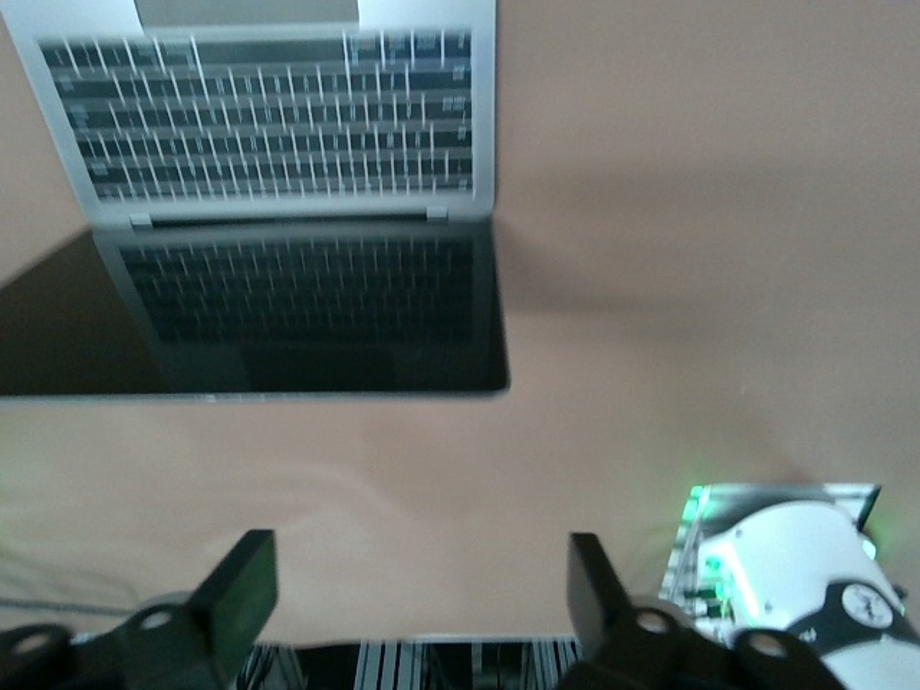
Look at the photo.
how far away is the laptop seen at 279,161 from the camera in this shot
(Unit: centimeters) Format: JSON
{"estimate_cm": 38.6}
Can you measure the keyboard seen at 352,114 to the laptop seen at 279,161? (Unit: centimeters) Format: JSON
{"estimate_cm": 6.2}
What's the actual width across the keyboard seen at 352,114? (Unit: centimeters) Format: JSON
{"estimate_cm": 10.0}
How long does the keyboard seen at 352,114 measure from end to end? (Unit: centimeters) Format: JSON
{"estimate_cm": 27.0}
Depth reading at the keyboard seen at 352,114? (Unit: centimeters) Format: JSON
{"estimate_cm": 37.0}
